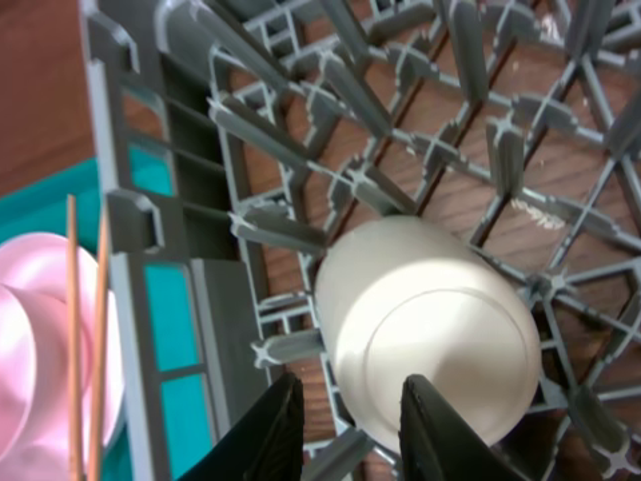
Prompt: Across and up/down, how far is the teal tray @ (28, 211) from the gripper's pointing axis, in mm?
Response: Left by 262 millimeters, then down by 53 millimeters

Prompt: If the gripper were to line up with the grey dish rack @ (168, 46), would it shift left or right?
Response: Left

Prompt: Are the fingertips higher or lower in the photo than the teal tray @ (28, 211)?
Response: Lower

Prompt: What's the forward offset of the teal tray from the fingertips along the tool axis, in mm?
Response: Approximately 252 millimeters

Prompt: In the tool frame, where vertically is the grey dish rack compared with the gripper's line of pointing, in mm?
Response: Up by 69 millimeters

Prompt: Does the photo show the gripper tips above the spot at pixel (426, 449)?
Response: Yes

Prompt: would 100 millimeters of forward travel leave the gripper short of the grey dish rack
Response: Yes

